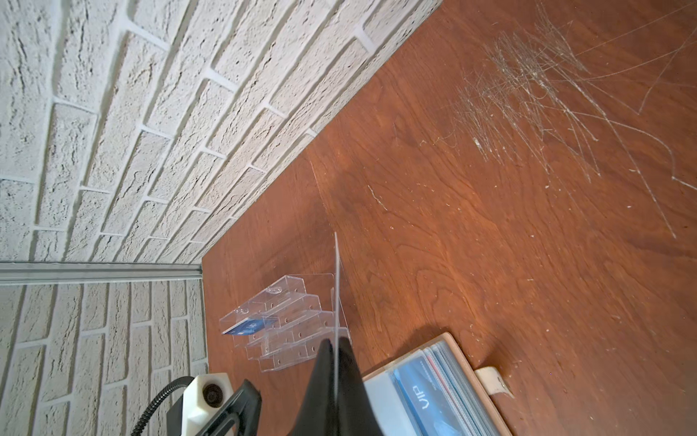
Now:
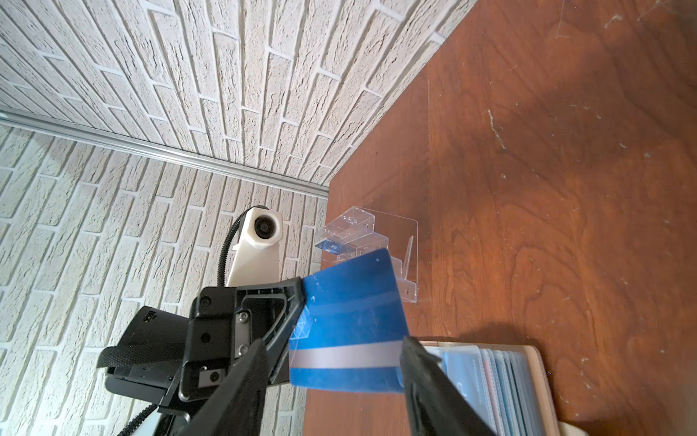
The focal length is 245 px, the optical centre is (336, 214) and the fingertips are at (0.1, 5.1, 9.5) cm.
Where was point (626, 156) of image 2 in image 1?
[451, 210]
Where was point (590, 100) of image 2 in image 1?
[426, 181]
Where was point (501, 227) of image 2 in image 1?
[401, 262]
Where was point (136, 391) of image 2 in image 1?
out of view
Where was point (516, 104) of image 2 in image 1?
[385, 182]
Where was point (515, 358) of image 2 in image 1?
[442, 345]
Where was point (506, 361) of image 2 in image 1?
[439, 349]
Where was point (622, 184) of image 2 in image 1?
[454, 224]
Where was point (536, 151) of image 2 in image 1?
[406, 210]
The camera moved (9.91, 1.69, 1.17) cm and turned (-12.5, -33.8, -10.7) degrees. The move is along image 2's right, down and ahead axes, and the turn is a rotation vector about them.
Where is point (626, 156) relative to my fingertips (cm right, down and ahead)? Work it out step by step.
Same point in image 1: (451, 210)
Lens distortion: small
Corrected for the turn = (451, 210) rotated by (12.5, 33.8, 10.7) degrees = (755, 190)
Disparity in x = 755 - 626 = 129 px
Pixels from centre = 755 - 336 = 419 px
Depth = (focal length * move right - pixels from centre * move ahead) / disparity = (245 * 9.91 - 419 * 1.17) / 129 = (2427.95 - 490.23) / 129 = 1937.72 / 129 = 15.0 cm
Right of the camera ~ 17.8 cm
Down from the camera ~ -3.3 cm
Offset = (right, down, depth) - fingertips = (17.8, -3.3, 15.0) - (0.1, 5.1, 9.5) = (17.7, -8.4, 5.5) cm
Between the fingers? no
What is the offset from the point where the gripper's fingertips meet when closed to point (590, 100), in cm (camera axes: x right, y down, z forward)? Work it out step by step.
Same point in image 1: (426, 181)
Lens distortion: small
Corrected for the turn = (426, 181) rotated by (12.5, 33.8, 10.7) degrees = (709, 133)
Disparity in x = 709 - 590 = 119 px
Pixels from centre = 709 - 336 = 373 px
Depth = (focal length * move right - pixels from centre * move ahead) / disparity = (245 * 9.91 - 373 * 1.17) / 119 = (2427.95 - 436.41) / 119 = 1991.54 / 119 = 16.7 cm
Right of the camera ~ 17.4 cm
Down from the camera ~ -7.2 cm
Offset = (right, down, depth) - fingertips = (17.4, -7.2, 16.7) - (0.1, 5.1, 9.5) = (17.3, -12.3, 7.2) cm
Between the fingers? no
